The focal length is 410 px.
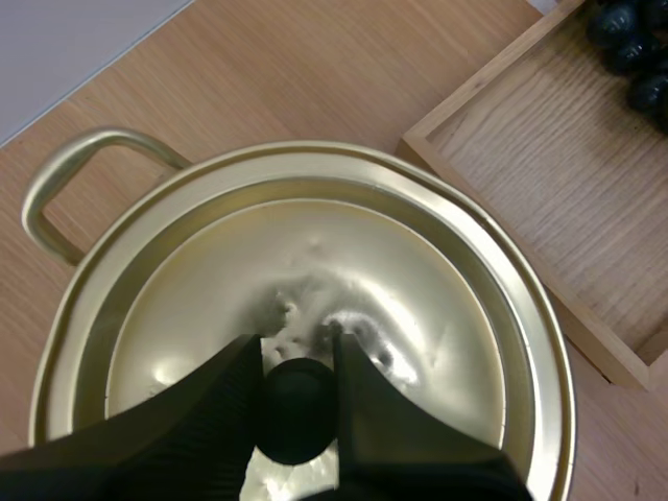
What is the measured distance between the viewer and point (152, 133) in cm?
22.0

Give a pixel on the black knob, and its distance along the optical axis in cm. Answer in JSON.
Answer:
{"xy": [297, 412], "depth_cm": 11.0}

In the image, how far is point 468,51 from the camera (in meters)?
0.227

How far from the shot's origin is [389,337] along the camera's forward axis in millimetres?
139

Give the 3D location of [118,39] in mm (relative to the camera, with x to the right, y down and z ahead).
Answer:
(-124, -118, 224)

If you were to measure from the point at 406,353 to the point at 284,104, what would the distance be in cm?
15.2

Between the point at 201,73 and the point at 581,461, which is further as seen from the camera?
the point at 201,73

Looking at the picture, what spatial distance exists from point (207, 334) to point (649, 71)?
9.18 inches

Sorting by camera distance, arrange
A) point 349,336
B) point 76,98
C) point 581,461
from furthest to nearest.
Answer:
1. point 76,98
2. point 581,461
3. point 349,336

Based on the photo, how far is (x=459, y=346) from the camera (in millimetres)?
139

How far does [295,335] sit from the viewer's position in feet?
0.458

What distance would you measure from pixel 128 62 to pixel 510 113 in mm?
212

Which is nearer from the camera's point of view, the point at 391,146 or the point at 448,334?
the point at 448,334

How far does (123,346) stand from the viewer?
0.138 m

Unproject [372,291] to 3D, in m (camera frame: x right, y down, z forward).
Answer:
(0.011, 0.015, 0.141)

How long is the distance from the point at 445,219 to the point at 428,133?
7.4 centimetres

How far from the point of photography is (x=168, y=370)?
0.451 ft

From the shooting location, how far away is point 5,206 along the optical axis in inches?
8.37
